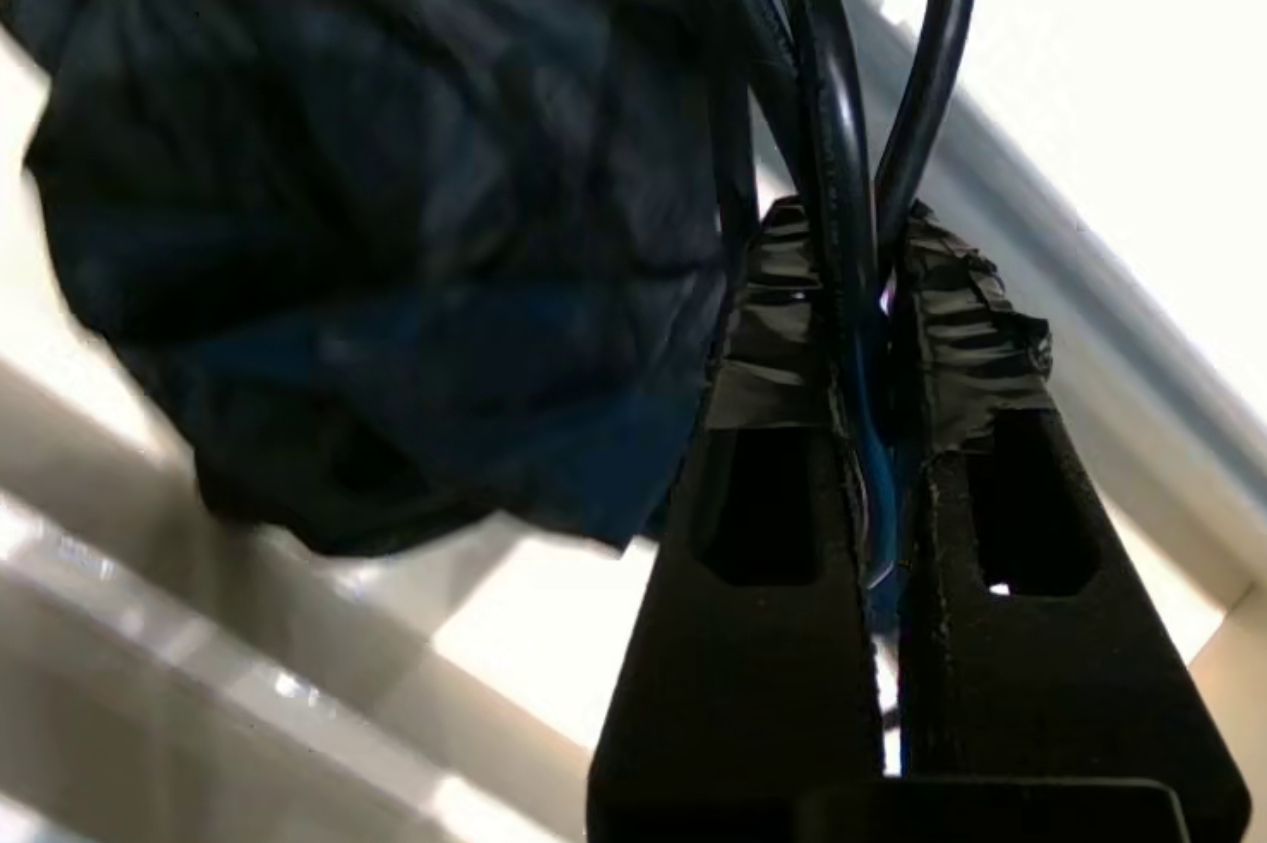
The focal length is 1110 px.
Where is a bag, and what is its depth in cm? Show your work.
Pixel: (371, 148)
Edges: (33, 137), (715, 127)
Span in the image = √((715 - 33)² + (137 - 127)²) = 682 px
Physical span ≈ 13.0 cm
Distance from the camera = focal length × physical span / span in the image = 1110 × 13.0 / 682 = 21.2 cm
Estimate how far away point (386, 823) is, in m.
0.23
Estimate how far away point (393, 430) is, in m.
0.21
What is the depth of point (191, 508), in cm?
26.4
